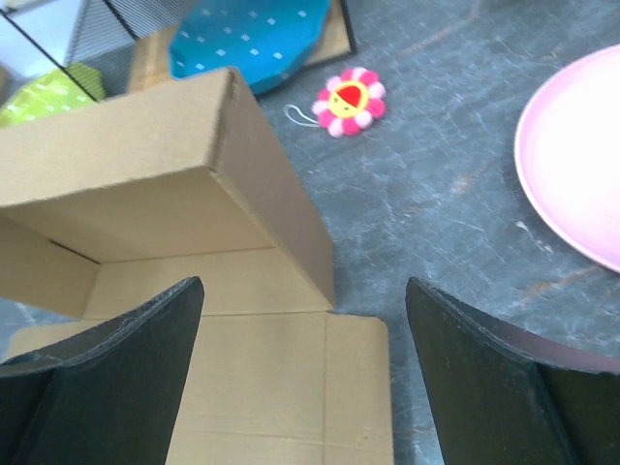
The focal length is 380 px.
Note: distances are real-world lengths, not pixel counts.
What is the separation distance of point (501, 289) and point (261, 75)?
31.0cm

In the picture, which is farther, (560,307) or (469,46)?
(469,46)

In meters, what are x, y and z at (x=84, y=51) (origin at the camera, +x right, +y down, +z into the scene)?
(-0.344, -0.279, 0.576)

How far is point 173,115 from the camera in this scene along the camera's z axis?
0.169 m

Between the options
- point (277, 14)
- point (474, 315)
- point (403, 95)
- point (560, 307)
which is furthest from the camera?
point (277, 14)

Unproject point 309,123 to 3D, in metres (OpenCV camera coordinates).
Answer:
(0.001, -0.112, 0.387)

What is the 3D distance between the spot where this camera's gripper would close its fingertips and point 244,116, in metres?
0.086

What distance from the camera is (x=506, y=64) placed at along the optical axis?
34.6 cm

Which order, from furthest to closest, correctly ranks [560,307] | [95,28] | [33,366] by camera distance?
[95,28] > [560,307] > [33,366]

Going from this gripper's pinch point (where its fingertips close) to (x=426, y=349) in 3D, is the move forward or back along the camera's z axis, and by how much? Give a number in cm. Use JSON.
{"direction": "back", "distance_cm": 2.5}

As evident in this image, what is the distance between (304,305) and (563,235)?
0.622 feet

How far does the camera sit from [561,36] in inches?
13.42

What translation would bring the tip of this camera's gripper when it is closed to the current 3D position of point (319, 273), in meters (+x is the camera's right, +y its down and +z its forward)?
(0.010, 0.008, 0.120)

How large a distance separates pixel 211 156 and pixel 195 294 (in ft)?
0.179

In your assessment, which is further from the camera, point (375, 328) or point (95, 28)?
point (95, 28)

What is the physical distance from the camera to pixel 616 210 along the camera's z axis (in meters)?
0.263

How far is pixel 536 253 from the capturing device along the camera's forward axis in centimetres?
27.3

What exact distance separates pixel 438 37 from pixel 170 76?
29.3 cm

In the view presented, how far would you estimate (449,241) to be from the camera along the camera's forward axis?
296 mm

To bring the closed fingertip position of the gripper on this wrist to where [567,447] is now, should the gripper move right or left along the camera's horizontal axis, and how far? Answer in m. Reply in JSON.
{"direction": "right", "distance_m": 0.044}

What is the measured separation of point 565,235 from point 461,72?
0.192m

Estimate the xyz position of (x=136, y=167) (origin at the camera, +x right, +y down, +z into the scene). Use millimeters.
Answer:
(-73, -28, 161)

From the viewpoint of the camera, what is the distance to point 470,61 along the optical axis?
1.179ft

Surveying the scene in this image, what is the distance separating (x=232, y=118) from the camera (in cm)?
16.5

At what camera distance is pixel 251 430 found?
28.0 centimetres

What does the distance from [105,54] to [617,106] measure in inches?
24.94

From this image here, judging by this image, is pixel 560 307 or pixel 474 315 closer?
pixel 474 315
